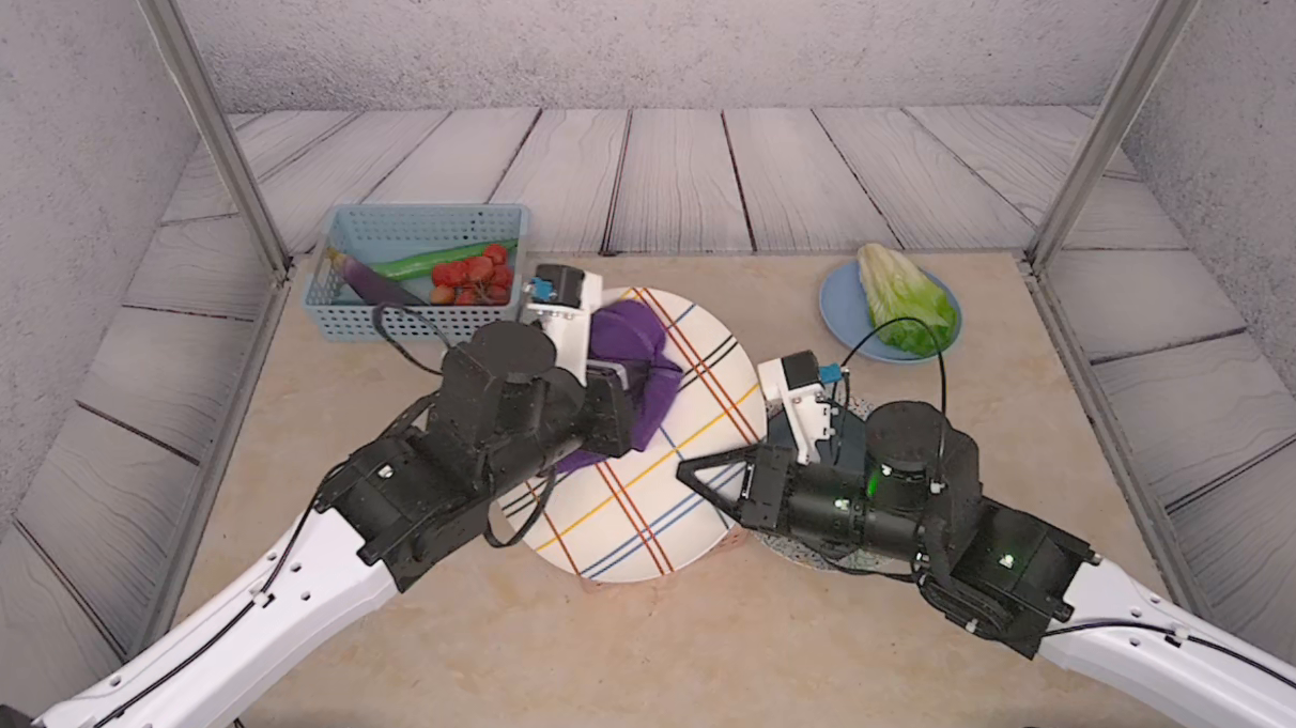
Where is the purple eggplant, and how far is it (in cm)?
(374, 289), 117.2 cm
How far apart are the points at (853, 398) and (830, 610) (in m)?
0.282
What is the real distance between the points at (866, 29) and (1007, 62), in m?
0.192
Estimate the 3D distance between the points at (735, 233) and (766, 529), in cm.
72.2
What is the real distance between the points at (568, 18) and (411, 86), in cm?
22.9
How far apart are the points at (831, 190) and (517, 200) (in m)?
0.463
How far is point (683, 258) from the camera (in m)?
1.255
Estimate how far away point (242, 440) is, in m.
1.041
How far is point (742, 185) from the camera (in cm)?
117.7
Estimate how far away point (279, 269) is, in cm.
126.3
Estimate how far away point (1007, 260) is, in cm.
124.5
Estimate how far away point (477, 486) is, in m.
0.517
